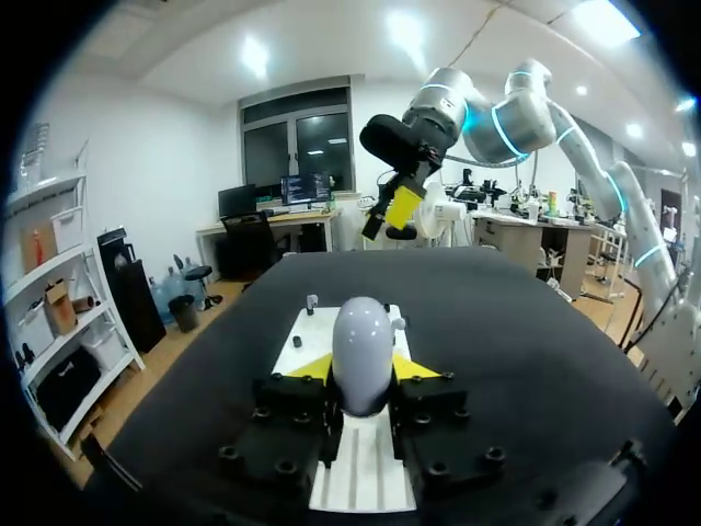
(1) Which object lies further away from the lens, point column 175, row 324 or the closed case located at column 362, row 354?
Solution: point column 175, row 324
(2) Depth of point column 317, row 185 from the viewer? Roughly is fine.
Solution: 237 cm
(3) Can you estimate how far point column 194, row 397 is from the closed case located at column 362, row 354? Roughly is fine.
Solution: 25 cm
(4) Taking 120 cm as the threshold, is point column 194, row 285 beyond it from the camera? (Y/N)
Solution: Y
